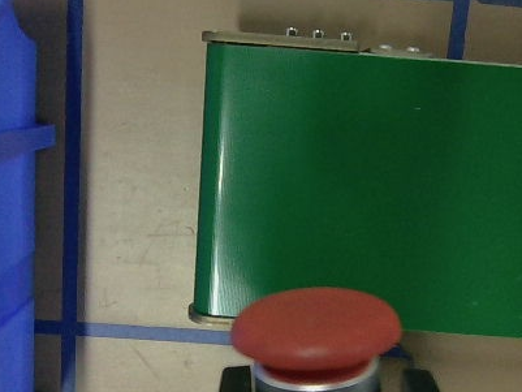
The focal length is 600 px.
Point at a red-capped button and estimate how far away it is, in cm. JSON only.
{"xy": [309, 334], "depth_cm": 14.4}
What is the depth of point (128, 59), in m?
0.381
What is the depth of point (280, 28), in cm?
37.8
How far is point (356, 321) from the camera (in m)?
0.150
